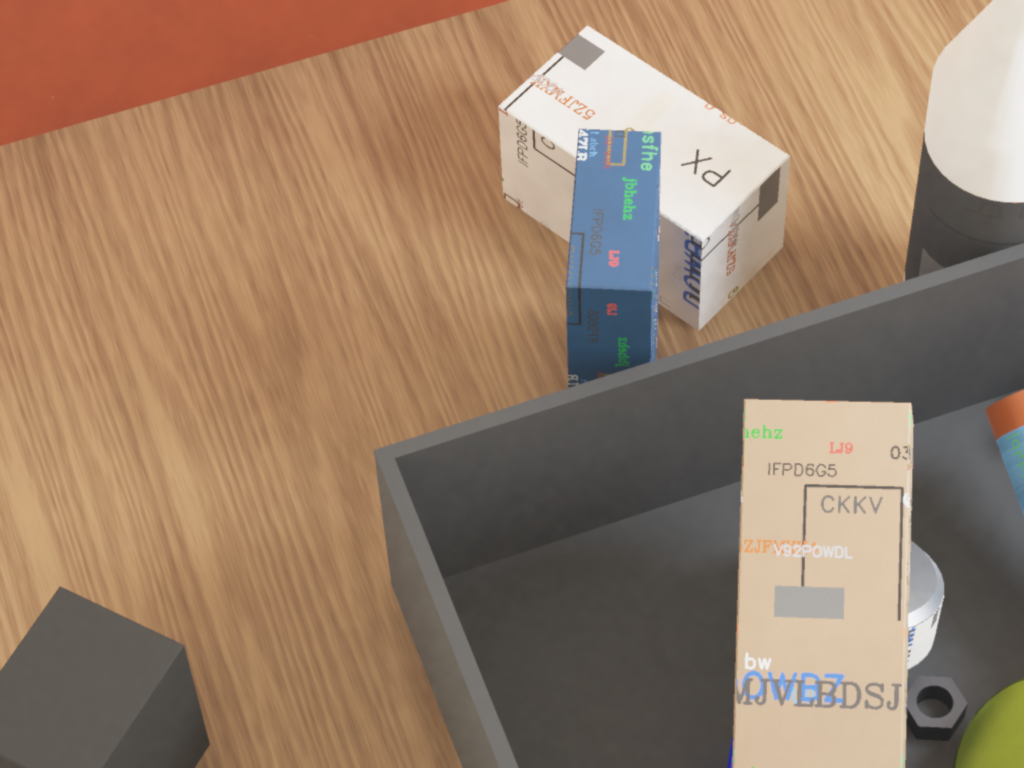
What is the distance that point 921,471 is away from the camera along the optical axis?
1.407 meters

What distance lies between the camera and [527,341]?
57.46 inches

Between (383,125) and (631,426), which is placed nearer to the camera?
(631,426)

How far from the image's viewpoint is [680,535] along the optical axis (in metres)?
1.391

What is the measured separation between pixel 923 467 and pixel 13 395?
45.1 centimetres

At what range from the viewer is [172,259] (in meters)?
1.494

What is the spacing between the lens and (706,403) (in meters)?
1.337

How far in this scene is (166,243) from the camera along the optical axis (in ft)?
4.921

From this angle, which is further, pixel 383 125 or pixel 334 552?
pixel 383 125

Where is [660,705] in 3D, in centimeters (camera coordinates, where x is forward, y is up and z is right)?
(134.1, -14.8, 6.8)

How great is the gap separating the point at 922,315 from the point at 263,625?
34.1 cm

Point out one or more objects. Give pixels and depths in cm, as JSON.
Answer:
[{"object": "nut", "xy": [940, 693], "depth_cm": 133.2}]

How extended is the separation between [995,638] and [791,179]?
0.934 feet

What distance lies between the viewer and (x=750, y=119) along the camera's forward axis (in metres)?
1.533

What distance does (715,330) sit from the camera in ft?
4.789

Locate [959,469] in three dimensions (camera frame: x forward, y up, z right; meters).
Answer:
(1.407, -0.041, 0.216)

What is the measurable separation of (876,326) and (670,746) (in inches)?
8.43

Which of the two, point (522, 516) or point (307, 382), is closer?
point (522, 516)
